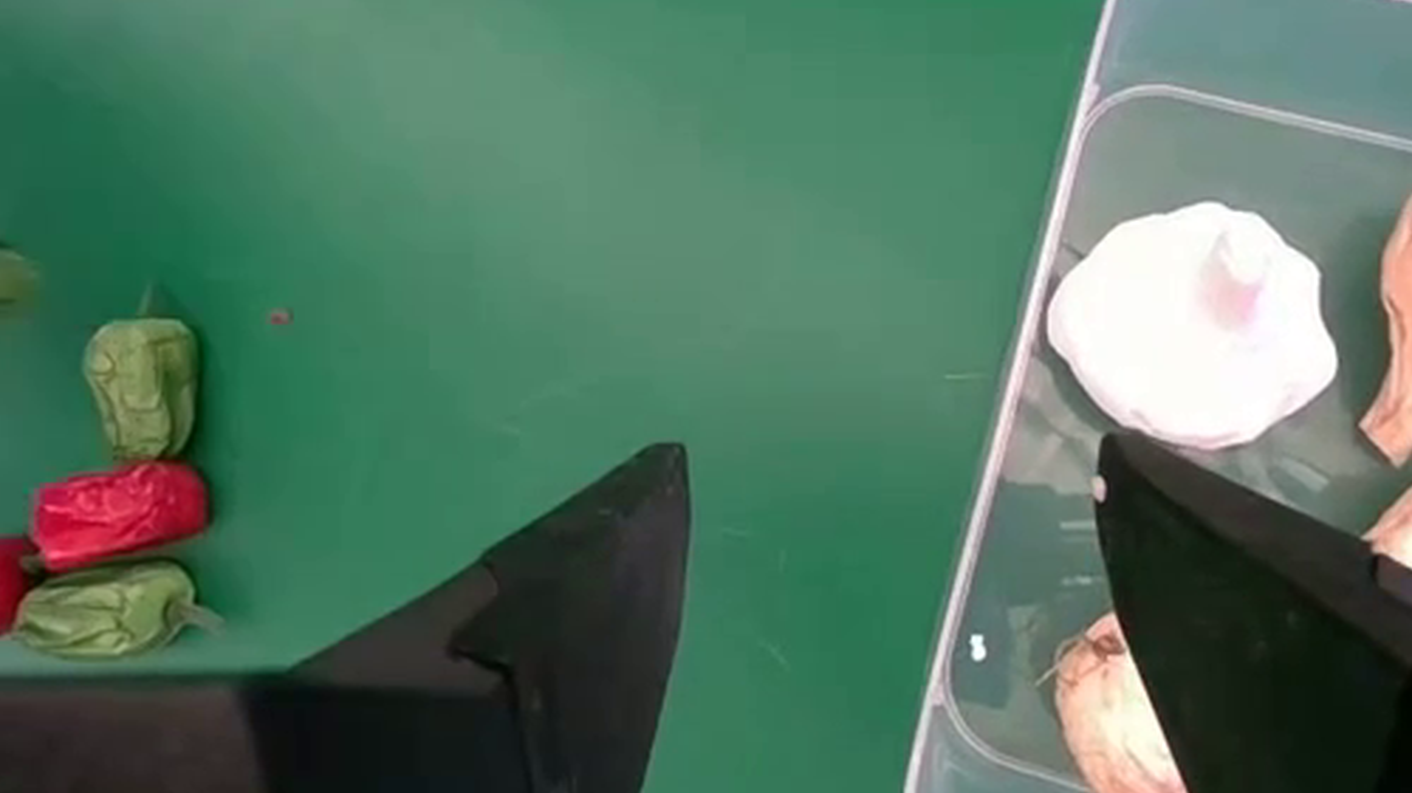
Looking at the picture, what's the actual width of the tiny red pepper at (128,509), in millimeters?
20mm
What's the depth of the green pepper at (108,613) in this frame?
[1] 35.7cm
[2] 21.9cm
[2]
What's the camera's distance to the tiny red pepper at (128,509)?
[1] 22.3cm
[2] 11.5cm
[1]
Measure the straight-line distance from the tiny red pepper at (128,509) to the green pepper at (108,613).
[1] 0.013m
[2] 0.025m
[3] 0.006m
[2]
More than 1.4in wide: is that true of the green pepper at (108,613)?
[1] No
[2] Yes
[1]
